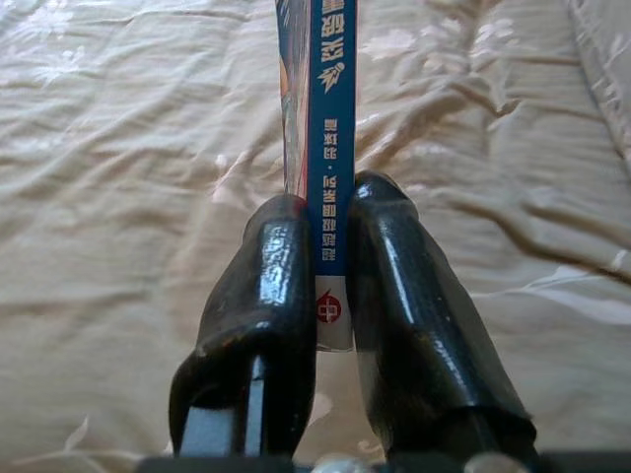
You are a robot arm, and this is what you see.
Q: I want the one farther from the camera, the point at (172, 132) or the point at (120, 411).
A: point at (172, 132)
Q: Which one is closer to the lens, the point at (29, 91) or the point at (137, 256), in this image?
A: point at (137, 256)
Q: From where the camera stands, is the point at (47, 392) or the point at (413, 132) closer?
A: point at (47, 392)
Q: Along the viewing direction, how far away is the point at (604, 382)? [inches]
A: 9.5
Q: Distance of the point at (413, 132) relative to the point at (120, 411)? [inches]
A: 12.8
